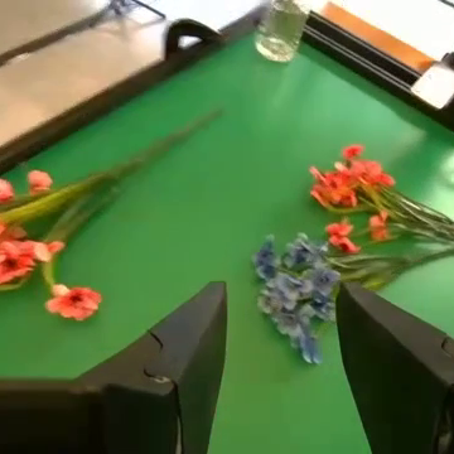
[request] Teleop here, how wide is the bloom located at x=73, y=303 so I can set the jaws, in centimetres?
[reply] 2.6 centimetres.
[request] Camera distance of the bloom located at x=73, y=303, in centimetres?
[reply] 34.8 centimetres.
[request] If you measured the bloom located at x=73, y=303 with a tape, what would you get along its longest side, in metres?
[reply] 0.038 metres.
